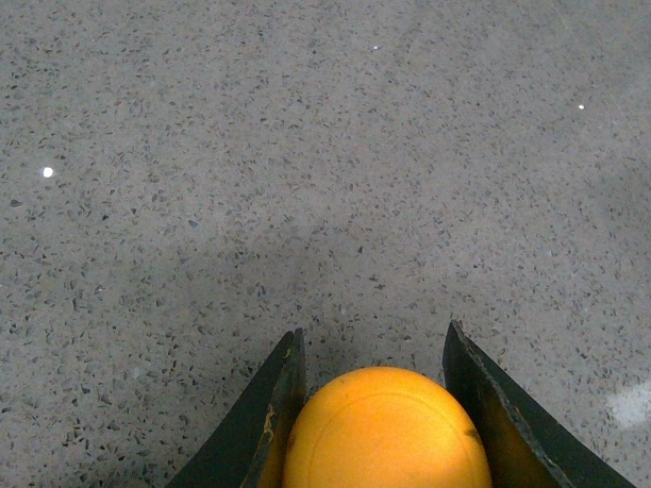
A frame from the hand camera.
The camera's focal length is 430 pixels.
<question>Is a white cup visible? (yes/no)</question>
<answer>No</answer>
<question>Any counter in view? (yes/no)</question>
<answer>Yes</answer>
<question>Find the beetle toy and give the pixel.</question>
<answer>Beetle toy not found</answer>
